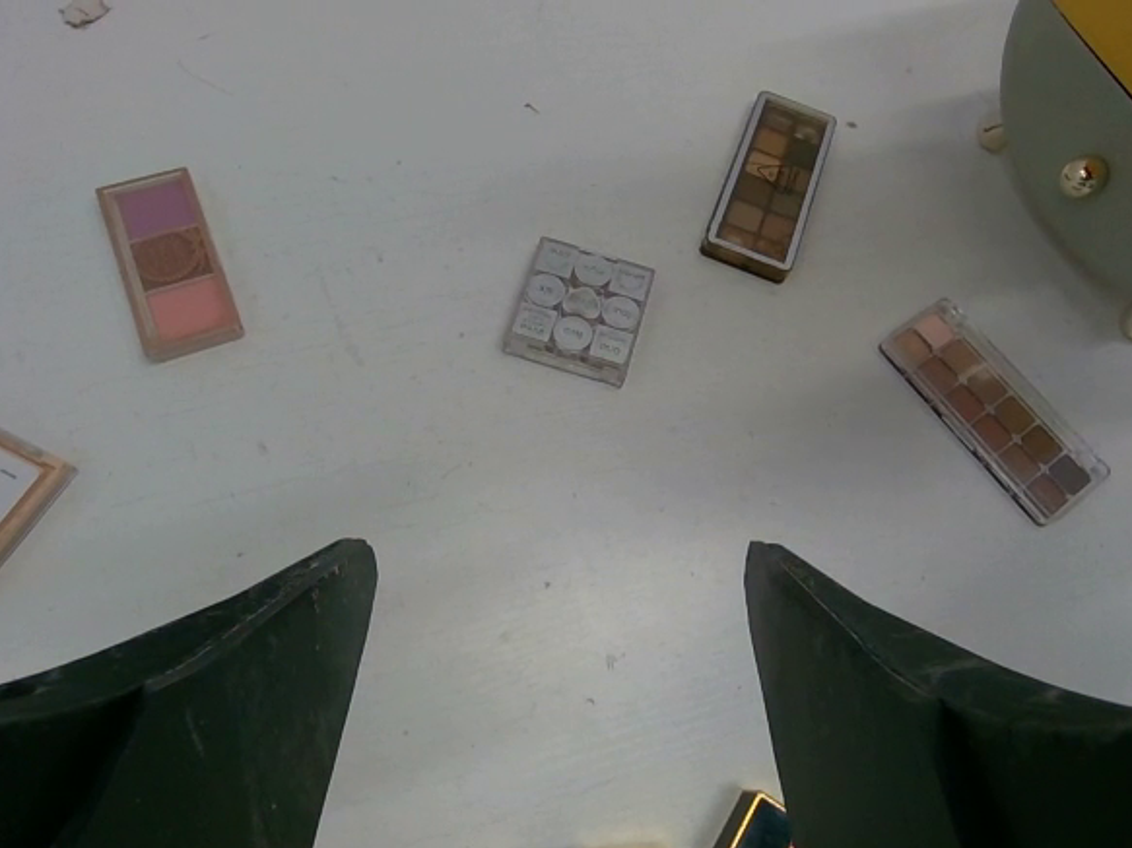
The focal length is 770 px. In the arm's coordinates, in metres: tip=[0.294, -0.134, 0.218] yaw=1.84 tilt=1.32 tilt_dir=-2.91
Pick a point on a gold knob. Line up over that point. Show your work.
Gold knob: pixel (1084, 175)
Spot straight below the gripper: (506, 702)
Error right in the image ≈ 0.294 m
Error up in the image ≈ 0.269 m
Image right, in the arm's axes = (cos(yaw), sin(yaw)) = (cos(1.84), sin(1.84)) = (-0.266, 0.964)
Image up, in the arm's axes = (-sin(yaw), cos(yaw)) = (-0.964, -0.266)
Move = error right × image right + error up × image up = 0.294 × (-0.266, 0.964) + 0.269 × (-0.964, -0.266) = (-0.338, 0.212) m
New position = tip + move = (0.294, -0.134) + (-0.338, 0.212) = (-0.044, 0.078) m
Distance to move = √((-0.338)² + 0.212²) = 0.399 m
Lined up already (within 0.02 m)? 0.399 ≥ 0.02, so no
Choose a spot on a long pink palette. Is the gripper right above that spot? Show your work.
Long pink palette: pixel (177, 286)
Spot straight below the gripper: (506, 702)
Error right in the image ≈ -0.174 m
Error up in the image ≈ 0.194 m
Image right, in the arm's axes = (cos(yaw), sin(yaw)) = (cos(1.84), sin(1.84)) = (-0.266, 0.964)
Image up, in the arm's axes = (-sin(yaw), cos(yaw)) = (-0.964, -0.266)
Move = error right × image right + error up × image up = -0.174 × (-0.266, 0.964) + 0.194 × (-0.964, -0.266) = (-0.141, -0.219) m
New position = tip + move = (0.294, -0.134) + (-0.141, -0.219) = (0.153, -0.353) m
Distance to move = √((-0.141)² + (-0.219)²) = 0.260 m
Lined up (within 0.02 m)? 0.260 ≥ 0.02, so no
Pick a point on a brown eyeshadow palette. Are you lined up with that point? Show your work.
Brown eyeshadow palette: pixel (962, 377)
Spot straight below the gripper: (506, 702)
Error right in the image ≈ 0.242 m
Error up in the image ≈ 0.177 m
Image right, in the arm's axes = (cos(yaw), sin(yaw)) = (cos(1.84), sin(1.84)) = (-0.266, 0.964)
Image up, in the arm's axes = (-sin(yaw), cos(yaw)) = (-0.964, -0.266)
Move = error right × image right + error up × image up = 0.242 × (-0.266, 0.964) + 0.177 × (-0.964, -0.266) = (-0.235, 0.186) m
New position = tip + move = (0.294, -0.134) + (-0.235, 0.186) = (0.059, 0.052) m
Distance to move = √((-0.235)² + 0.186²) = 0.300 m
Lined up (within 0.02 m)? 0.300 ≥ 0.02, so no
